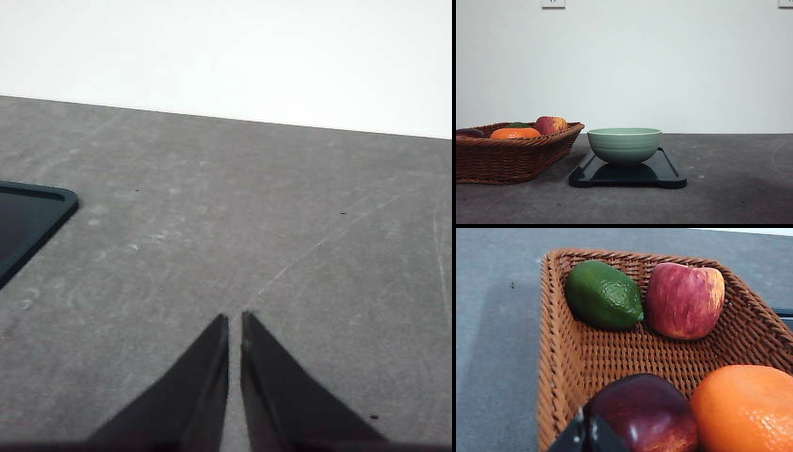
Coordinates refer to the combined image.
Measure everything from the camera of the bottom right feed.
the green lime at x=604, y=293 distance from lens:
34.8 centimetres
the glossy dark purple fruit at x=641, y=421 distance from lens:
20.0 centimetres
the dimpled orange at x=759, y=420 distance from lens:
21.2 centimetres
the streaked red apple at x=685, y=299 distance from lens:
33.5 centimetres
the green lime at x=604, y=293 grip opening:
8.1 centimetres
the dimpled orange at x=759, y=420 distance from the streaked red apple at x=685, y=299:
14.6 centimetres
